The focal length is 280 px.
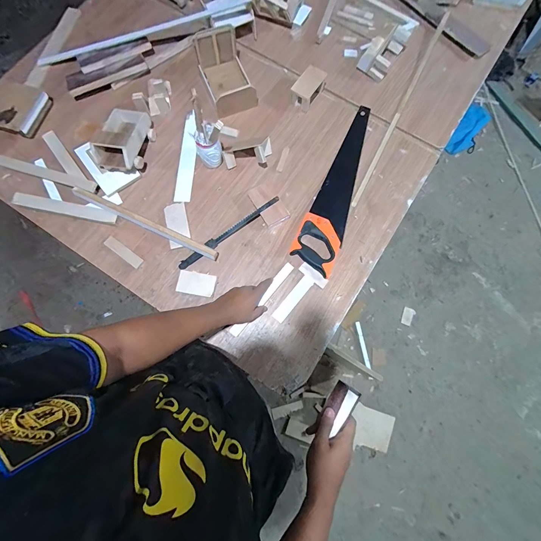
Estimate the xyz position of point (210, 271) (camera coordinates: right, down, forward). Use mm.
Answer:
(-150, 1, 714)

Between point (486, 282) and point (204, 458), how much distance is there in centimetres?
164.4

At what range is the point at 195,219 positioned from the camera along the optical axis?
0.754m

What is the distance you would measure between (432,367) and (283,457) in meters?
1.112

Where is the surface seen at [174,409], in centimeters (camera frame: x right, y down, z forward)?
(-11.5, 16.7, 34.0)

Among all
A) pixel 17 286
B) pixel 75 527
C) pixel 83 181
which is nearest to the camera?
pixel 75 527

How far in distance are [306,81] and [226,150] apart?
30.0 centimetres

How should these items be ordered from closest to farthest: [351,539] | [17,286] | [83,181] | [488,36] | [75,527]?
[75,527]
[83,181]
[488,36]
[351,539]
[17,286]

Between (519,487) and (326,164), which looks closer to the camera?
(326,164)

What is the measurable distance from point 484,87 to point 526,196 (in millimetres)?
723

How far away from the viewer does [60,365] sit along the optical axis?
0.286 m

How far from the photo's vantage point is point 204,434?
12.95 inches

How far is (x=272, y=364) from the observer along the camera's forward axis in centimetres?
66.6

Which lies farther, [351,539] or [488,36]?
[351,539]

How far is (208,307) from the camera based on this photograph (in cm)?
57.3

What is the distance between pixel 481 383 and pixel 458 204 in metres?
0.916

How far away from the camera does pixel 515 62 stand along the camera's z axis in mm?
1692

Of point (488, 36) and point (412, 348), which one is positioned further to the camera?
point (412, 348)

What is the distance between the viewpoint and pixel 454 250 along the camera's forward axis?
148.9 centimetres

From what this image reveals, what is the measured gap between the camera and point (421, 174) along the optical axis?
0.789 meters

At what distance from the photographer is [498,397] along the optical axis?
1.317 metres

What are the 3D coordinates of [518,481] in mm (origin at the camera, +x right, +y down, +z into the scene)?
(1083, 921, 1241)

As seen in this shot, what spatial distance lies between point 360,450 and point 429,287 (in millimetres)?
846
